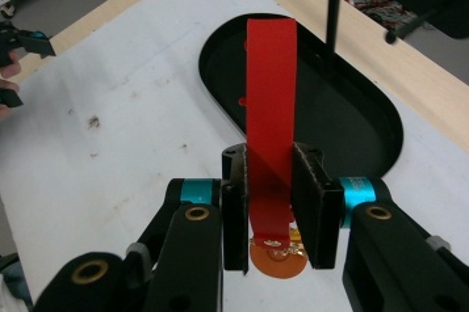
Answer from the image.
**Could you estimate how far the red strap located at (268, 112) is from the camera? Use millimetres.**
102

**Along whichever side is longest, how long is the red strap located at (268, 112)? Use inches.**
3

